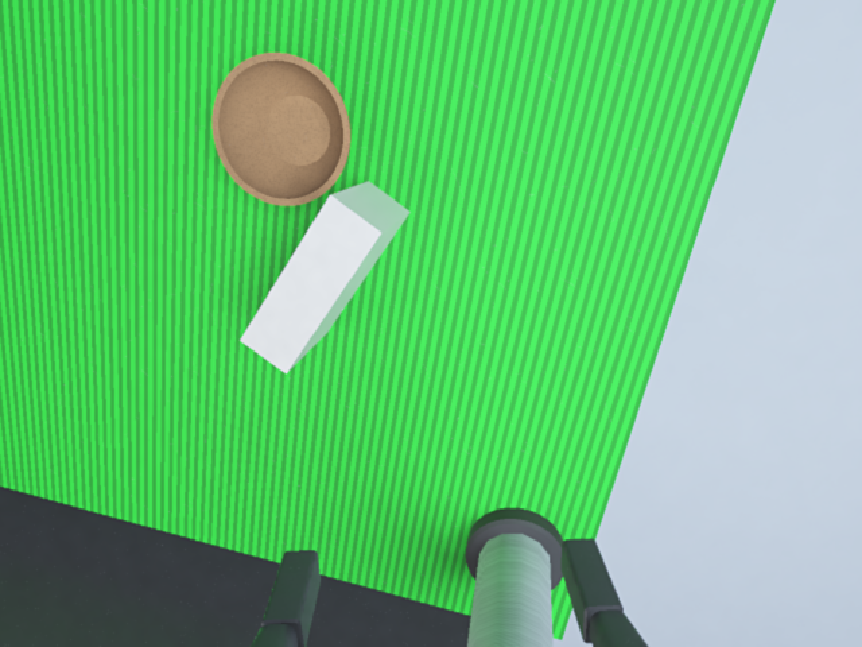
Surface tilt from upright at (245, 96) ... 33°
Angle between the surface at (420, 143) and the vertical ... 90°
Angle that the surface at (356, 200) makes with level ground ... 90°
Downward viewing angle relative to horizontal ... 68°
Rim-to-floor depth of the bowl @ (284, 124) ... 34 millimeters
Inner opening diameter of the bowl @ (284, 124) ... 95 millimeters
